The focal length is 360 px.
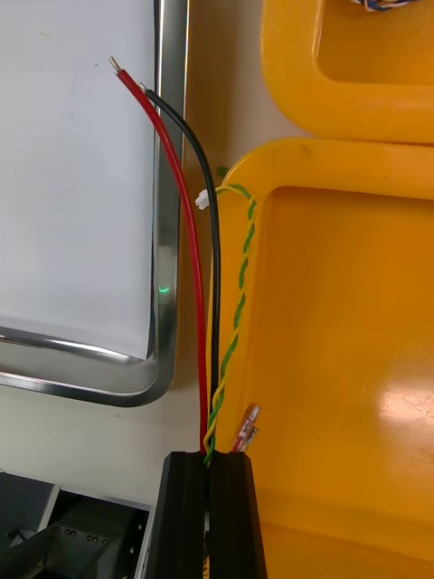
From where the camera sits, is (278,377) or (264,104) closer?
(264,104)

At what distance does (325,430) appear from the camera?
0.237 metres

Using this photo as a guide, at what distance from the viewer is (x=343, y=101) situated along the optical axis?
0.341ft

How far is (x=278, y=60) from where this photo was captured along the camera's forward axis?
10.3 centimetres

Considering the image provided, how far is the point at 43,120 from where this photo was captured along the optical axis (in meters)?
0.186

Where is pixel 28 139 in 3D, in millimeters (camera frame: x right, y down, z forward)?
(-98, -81, 192)

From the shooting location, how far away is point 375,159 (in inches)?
4.26

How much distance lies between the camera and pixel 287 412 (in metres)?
0.237

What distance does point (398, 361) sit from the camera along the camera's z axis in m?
0.207

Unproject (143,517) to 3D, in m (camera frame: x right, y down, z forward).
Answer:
(-0.108, 0.375, 0.580)

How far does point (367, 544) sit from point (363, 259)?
23.4 centimetres

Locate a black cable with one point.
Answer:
(215, 226)

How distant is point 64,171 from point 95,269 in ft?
0.190

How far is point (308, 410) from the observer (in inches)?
9.18

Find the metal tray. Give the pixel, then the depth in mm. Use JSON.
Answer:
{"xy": [167, 225], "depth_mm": 180}

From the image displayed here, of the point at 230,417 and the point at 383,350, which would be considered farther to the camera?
the point at 383,350

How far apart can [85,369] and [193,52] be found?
0.190 meters

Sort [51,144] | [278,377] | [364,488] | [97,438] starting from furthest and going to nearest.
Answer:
[97,438] → [364,488] → [278,377] → [51,144]

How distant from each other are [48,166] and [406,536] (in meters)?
0.352
